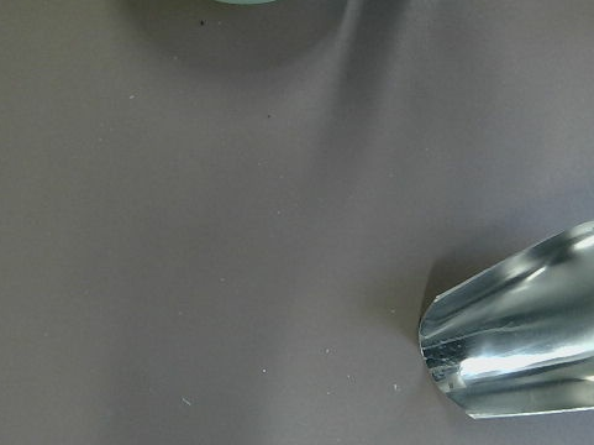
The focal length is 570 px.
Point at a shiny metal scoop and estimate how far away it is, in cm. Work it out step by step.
Pixel: (574, 319)
Edges: (561, 233), (584, 409)
Size in the image = √((584 − 561)² + (409 − 233)²) = 177 px
Actual size ≈ 9.8 cm
Distance = focal length × actual size ÷ size in the image = 570 × 9.8 ÷ 177 = 31.6 cm
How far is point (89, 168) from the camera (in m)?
0.32
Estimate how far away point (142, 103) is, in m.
0.32
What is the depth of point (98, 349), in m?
0.32
